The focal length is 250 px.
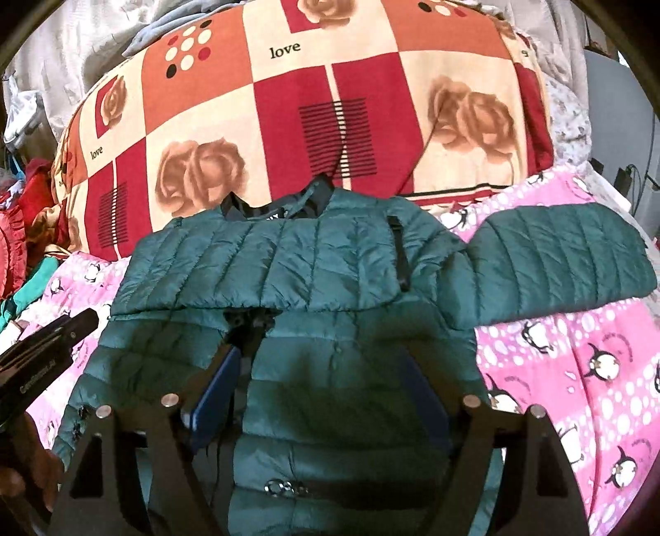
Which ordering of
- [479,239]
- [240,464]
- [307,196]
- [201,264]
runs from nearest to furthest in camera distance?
[240,464]
[479,239]
[201,264]
[307,196]

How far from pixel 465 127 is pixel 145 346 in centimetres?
57.3

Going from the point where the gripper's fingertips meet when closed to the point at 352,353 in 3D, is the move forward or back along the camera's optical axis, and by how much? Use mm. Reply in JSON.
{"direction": "forward", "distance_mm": 79}

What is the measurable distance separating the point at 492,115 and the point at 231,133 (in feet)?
1.54

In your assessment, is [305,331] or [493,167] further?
[493,167]

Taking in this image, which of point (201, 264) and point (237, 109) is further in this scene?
point (237, 109)

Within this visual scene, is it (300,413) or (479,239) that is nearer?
(300,413)

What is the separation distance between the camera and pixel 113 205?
425 millimetres

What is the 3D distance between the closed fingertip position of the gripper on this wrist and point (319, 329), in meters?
0.11

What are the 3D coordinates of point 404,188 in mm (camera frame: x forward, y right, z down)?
(362, 132, -146)

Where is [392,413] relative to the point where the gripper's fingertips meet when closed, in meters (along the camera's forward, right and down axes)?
(0.032, 0.052, 0.060)

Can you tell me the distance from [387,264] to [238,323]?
16.2 cm

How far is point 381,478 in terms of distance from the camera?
0.13 metres

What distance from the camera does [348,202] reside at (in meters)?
0.35

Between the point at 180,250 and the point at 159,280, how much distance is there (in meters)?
0.05

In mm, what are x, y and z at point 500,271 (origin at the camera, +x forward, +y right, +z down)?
(198, 174, -9)

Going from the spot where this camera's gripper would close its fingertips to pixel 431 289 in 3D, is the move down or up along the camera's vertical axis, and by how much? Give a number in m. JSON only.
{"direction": "up", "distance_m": 0.028}

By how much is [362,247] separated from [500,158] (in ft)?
1.05

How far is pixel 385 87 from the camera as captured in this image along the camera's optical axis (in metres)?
0.31

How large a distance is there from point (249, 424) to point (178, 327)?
0.458 ft

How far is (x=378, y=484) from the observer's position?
0.406 ft

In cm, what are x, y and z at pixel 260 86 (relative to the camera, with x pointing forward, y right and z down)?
(32.6, -10.0, -33.0)

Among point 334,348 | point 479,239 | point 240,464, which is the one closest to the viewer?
point 240,464

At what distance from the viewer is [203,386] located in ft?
0.26

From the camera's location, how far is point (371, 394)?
0.577 ft

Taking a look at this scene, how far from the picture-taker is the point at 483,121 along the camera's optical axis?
31.3cm

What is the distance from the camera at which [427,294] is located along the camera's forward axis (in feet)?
0.79
